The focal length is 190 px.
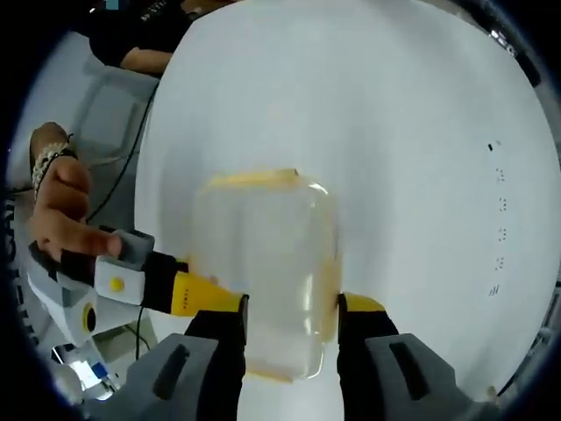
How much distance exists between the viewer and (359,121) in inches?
6.90

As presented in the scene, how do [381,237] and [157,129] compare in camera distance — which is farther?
[157,129]

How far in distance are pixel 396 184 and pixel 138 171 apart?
400mm

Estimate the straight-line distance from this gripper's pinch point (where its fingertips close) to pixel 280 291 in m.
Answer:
0.069

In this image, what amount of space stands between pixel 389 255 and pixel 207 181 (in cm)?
22.7

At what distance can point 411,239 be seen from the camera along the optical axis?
0.162m

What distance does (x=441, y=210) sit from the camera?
153mm

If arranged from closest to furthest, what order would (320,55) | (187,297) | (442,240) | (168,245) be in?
(187,297)
(442,240)
(320,55)
(168,245)

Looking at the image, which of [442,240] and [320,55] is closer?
[442,240]

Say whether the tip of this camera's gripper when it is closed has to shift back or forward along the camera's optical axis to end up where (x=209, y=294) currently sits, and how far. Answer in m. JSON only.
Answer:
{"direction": "back", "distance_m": 0.019}

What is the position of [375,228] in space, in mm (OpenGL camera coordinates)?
(88, -15, -171)

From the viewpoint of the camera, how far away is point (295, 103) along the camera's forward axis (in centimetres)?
19.1

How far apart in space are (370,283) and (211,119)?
28.3 cm

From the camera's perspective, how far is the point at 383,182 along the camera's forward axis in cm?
17.0

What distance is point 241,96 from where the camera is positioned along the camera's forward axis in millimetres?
208

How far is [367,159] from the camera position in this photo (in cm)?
17.4

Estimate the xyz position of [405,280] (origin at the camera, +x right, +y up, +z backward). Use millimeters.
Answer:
(127, -72, -162)

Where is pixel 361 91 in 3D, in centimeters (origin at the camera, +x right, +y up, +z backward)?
(8.8, 14.5, -17.4)

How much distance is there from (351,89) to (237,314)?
244mm

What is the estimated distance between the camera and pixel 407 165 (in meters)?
0.163

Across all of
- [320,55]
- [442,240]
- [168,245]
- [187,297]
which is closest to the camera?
[187,297]

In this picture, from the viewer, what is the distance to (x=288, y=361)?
0.607 ft

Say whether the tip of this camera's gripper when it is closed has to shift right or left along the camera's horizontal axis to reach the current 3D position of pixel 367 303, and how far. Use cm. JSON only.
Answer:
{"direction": "right", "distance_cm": 3.3}

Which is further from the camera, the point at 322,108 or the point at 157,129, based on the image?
the point at 157,129

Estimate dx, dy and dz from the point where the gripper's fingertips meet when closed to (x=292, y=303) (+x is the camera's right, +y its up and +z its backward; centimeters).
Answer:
(-0.6, -4.2, -5.7)

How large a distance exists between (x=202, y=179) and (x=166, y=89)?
25.2 centimetres

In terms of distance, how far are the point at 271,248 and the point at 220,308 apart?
106 millimetres
